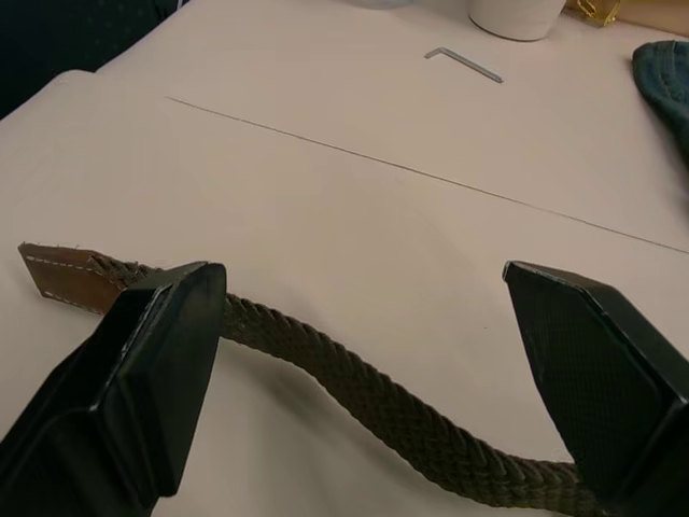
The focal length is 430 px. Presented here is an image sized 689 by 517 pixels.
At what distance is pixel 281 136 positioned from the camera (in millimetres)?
219

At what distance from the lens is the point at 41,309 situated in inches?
5.76

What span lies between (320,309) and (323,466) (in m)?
0.052

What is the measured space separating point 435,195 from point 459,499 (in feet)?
0.420

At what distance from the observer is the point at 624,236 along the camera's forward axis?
19.1cm

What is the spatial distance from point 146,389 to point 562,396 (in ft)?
0.234

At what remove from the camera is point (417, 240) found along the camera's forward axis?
0.588ft

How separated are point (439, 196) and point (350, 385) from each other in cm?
10.9

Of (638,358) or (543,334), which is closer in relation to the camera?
(638,358)

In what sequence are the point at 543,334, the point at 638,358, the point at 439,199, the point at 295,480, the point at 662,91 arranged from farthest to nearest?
the point at 662,91, the point at 439,199, the point at 295,480, the point at 543,334, the point at 638,358

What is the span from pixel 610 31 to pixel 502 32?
0.106 metres

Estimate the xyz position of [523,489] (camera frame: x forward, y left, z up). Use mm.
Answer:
(105, -47, -59)

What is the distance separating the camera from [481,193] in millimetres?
202

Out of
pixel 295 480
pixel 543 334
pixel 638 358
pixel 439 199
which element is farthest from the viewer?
pixel 439 199

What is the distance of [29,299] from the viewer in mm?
149

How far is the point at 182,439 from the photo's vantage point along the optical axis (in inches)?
2.78

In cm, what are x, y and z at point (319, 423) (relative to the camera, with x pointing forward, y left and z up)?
(13.1, 0.6, -5.2)

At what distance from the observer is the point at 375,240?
0.178m

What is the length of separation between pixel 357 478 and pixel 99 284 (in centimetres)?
10.2

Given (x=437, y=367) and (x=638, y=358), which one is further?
(x=437, y=367)

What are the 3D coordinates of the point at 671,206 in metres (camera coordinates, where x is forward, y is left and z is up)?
(0.207, -0.166, 0.025)

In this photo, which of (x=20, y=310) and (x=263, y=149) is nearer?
(x=20, y=310)

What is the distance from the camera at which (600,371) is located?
0.067 meters
